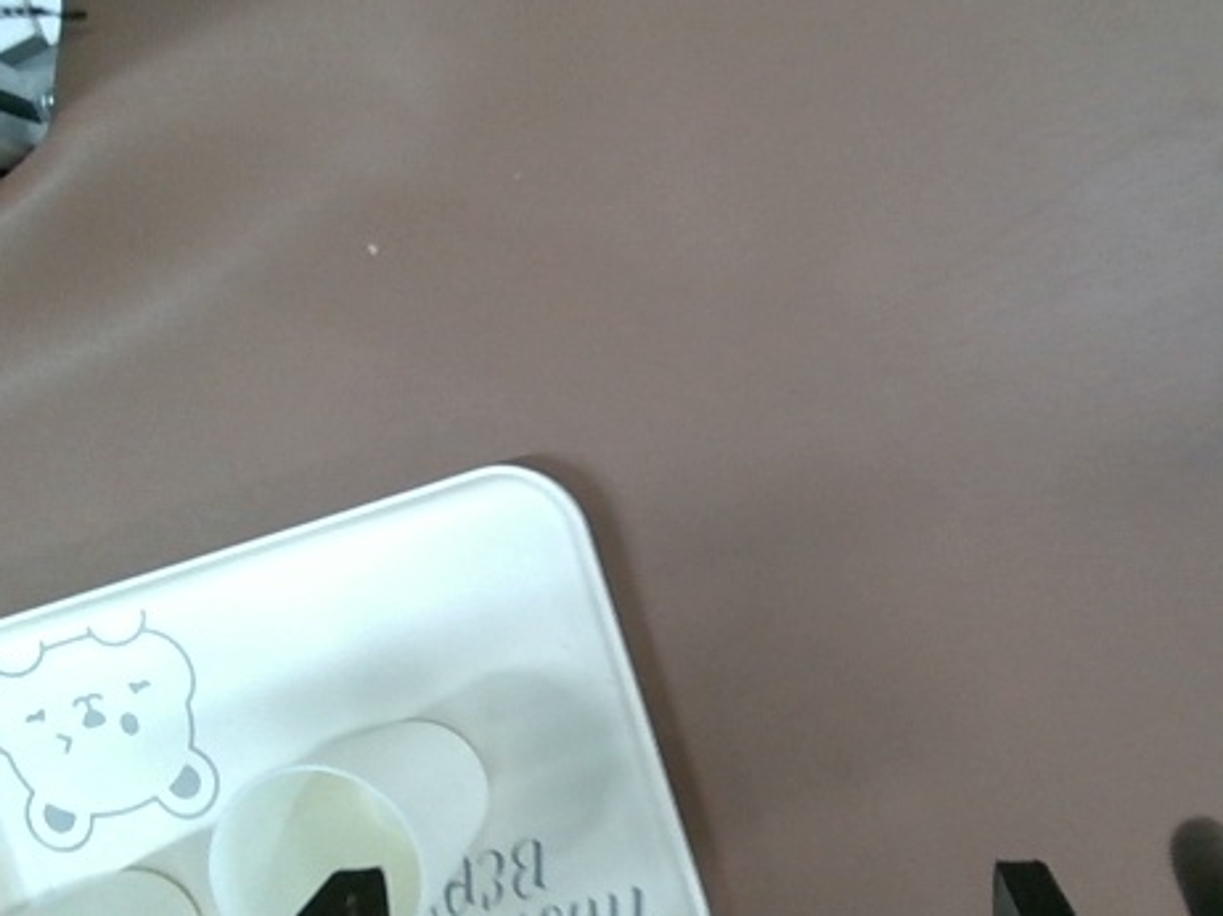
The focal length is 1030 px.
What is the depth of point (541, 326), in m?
0.390
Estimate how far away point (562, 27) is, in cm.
37.8
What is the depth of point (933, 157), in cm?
36.6
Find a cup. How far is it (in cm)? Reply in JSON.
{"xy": [390, 795], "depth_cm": 33.7}
